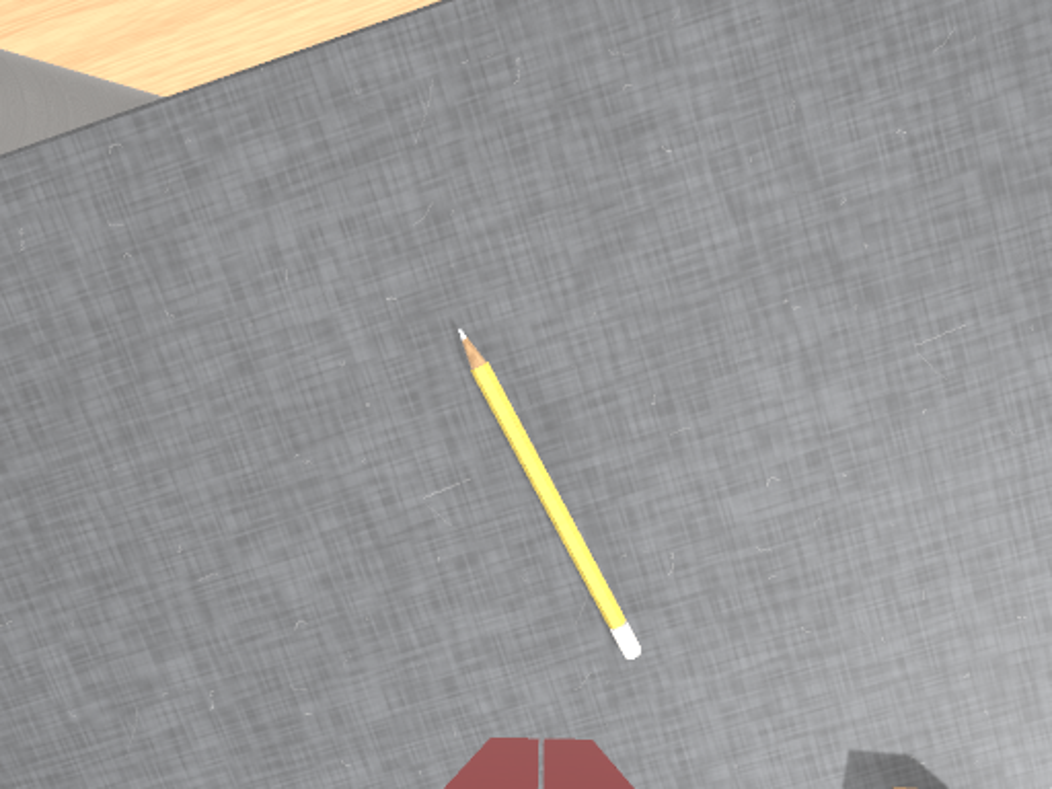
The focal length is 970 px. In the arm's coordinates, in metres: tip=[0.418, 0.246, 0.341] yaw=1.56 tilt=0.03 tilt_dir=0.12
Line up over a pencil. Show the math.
Pencil: at (551, 500)
Going straight down, the gripper lands at: (544, 395)
Error right in the picture ≈ 0.003 m
Error up in the picture ≈ -0.039 m
Picture right, in the arm's axes = (cos(yaw), sin(yaw)) = (cos(1.56), sin(1.56)) = (0.011, 1.000)
Picture up, in the arm's axes = (-sin(yaw), cos(yaw)) = (-1.000, 0.011)
Move = error right · picture right + error up · picture up = 0.003 · (0.011, 1.000) + (-0.039) · (-1.000, 0.011) = (0.039, 0.003) m
Target = tip + move = (0.418, 0.246) + (0.039, 0.003) = (0.457, 0.249) m
Distance to move = √(0.039² + 0.003²) = 0.039 m
Lined up before moving (within 0.02 m)? 0.039 ≥ 0.02, so no
